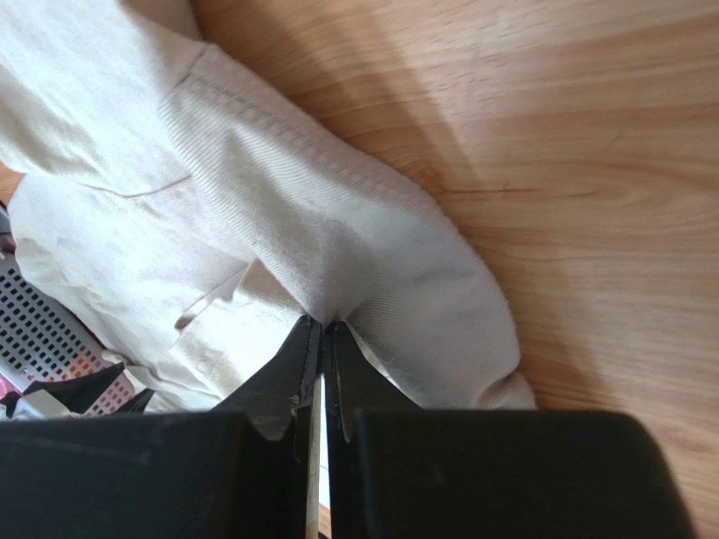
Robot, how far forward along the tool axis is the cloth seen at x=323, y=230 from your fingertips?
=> Still 0.5 centimetres.
